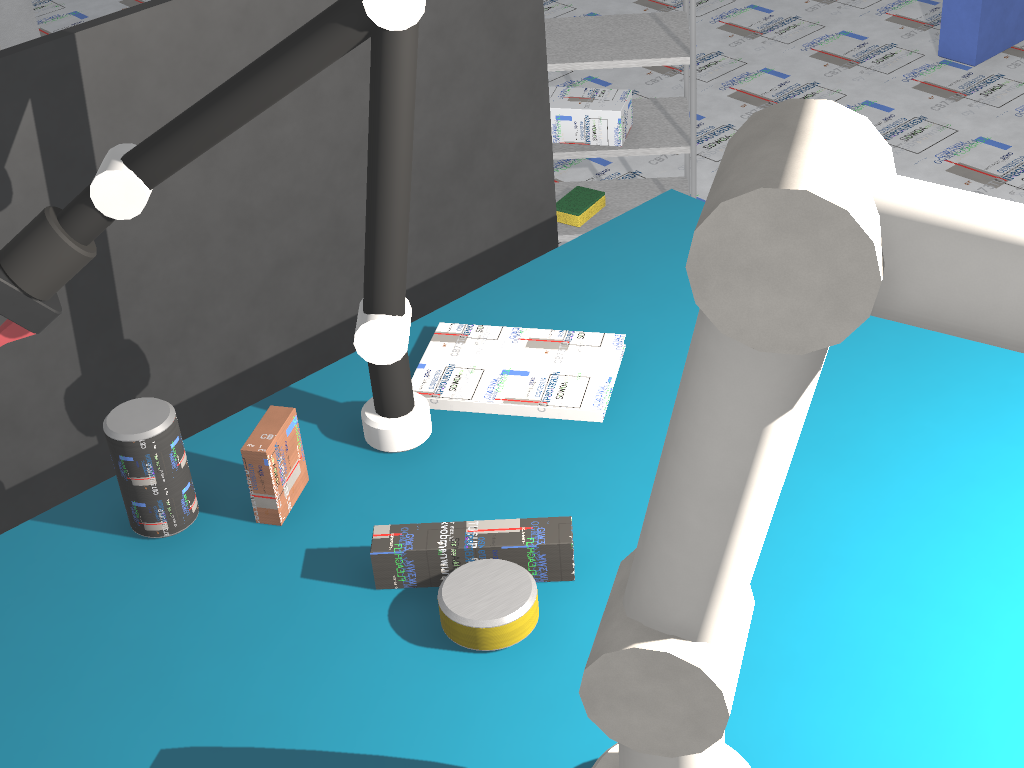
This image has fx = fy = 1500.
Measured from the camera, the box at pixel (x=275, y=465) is 4.6 feet away.
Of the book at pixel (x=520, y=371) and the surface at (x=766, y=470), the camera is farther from the book at pixel (x=520, y=371).
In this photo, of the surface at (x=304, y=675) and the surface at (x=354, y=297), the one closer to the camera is the surface at (x=304, y=675).
